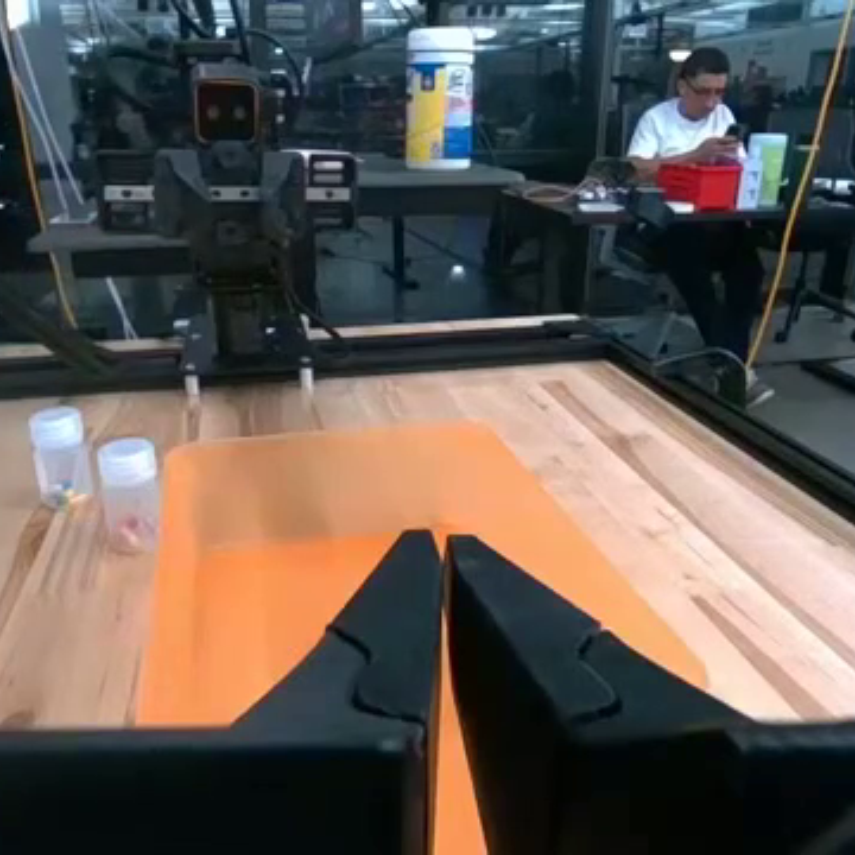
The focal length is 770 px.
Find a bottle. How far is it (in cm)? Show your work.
Pixel: (129, 454)
Edge pixels: (124, 441), (139, 552)
Size in pixels = √((139 - 124)² + (552 - 441)²) = 112 px
Physical size ≈ 6.7 cm
Depth = focal length × physical size / size in pixels = 770 × 6.7 / 112 = 46.1 cm
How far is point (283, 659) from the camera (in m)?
0.37
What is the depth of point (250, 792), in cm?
3.6
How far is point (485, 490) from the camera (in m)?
0.45
